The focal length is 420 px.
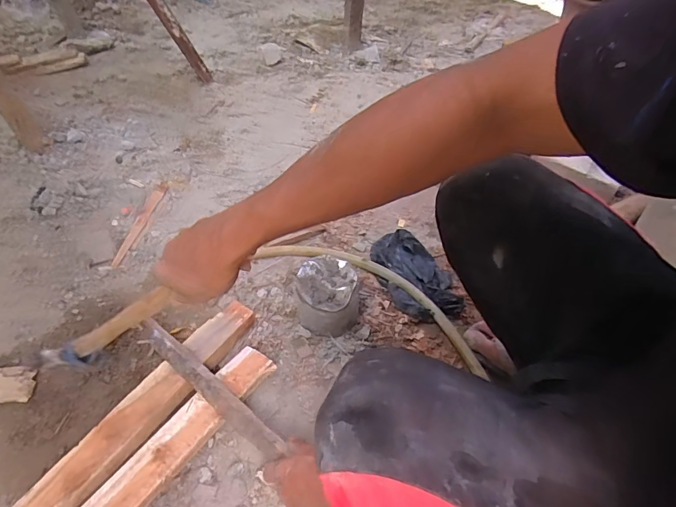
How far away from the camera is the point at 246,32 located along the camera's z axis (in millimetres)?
1662

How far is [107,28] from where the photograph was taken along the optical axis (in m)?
1.649

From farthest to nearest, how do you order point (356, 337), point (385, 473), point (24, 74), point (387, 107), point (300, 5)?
point (300, 5)
point (24, 74)
point (356, 337)
point (387, 107)
point (385, 473)

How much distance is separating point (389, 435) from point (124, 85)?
1503 mm

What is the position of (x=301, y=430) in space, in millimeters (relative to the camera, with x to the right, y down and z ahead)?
(-56, 274, 641)

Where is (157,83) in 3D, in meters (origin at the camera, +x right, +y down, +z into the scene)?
(-0.616, -0.577, 1.406)

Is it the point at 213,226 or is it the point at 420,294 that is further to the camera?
the point at 420,294

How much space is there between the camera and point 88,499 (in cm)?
54.4

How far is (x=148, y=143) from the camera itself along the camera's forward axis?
3.776 feet

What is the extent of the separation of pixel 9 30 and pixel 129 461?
6.282 feet

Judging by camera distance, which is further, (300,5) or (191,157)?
(300,5)

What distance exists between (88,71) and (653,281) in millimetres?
1695

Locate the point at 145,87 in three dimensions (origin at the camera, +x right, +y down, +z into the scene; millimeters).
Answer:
(-644, -555, 1385)

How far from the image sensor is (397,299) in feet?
2.589

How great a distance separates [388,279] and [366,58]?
97.0 centimetres

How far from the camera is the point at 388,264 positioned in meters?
0.834

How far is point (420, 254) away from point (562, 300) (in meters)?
0.454

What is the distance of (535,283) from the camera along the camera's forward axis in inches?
15.94

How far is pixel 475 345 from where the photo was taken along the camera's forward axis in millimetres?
715

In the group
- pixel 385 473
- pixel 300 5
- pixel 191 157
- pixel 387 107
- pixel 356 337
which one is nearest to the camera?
pixel 385 473

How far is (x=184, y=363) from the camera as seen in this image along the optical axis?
65.2cm

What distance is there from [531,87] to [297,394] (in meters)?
0.570

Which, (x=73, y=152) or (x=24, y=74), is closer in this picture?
(x=73, y=152)
